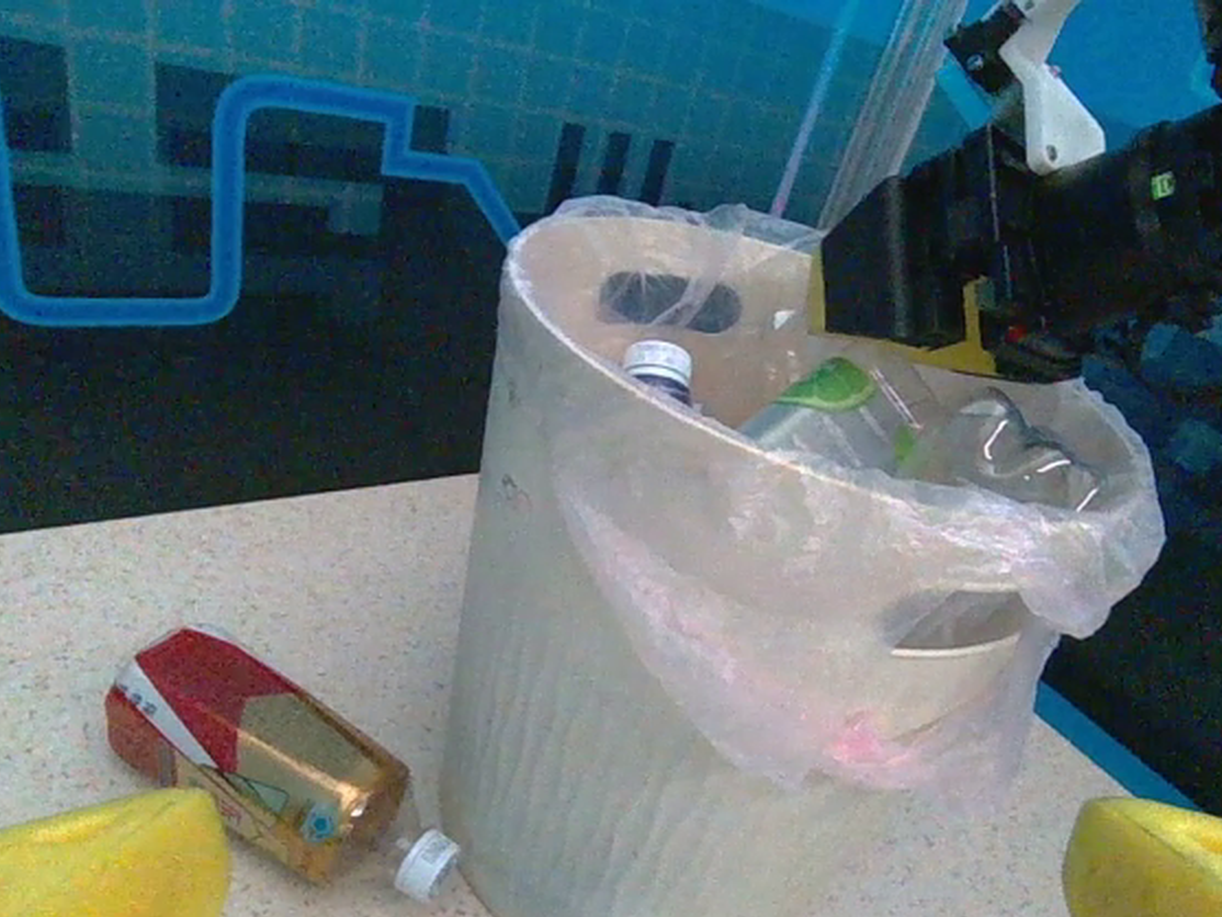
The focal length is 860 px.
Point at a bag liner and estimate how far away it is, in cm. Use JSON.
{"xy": [874, 593], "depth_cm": 24.4}
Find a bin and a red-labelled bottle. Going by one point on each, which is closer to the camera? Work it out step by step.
Bin: at (632, 725), depth ≈ 30.5 cm
Red-labelled bottle: at (249, 746), depth ≈ 39.0 cm
Comparison: 30.5 < 39.0
Closer to the camera: bin
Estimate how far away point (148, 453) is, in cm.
56.6
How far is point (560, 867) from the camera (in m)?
0.370
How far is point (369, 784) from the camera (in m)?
0.393
